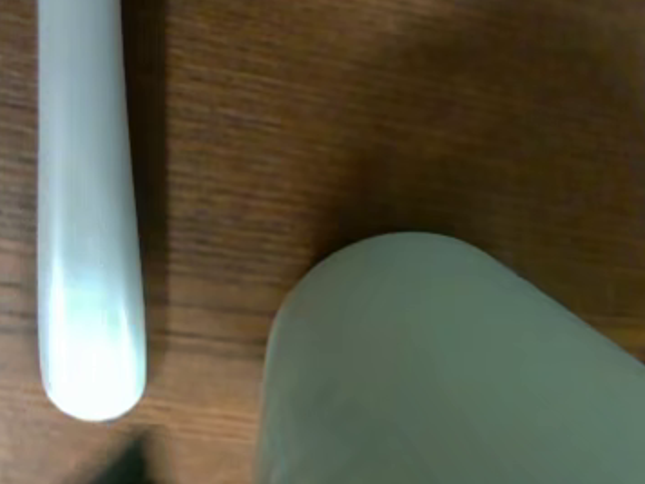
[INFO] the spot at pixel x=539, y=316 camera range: 8.8 cm
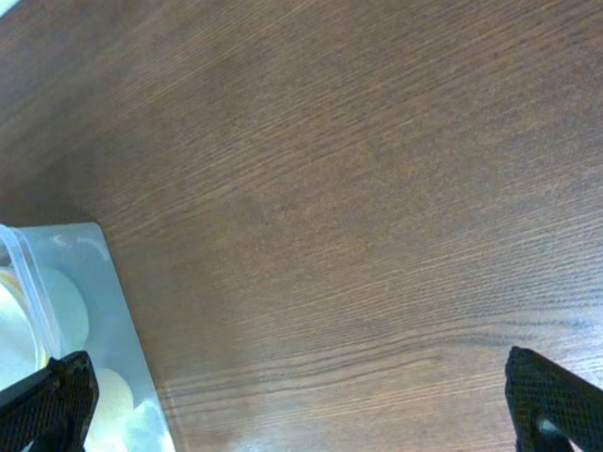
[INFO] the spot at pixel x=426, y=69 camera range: 27.5 cm
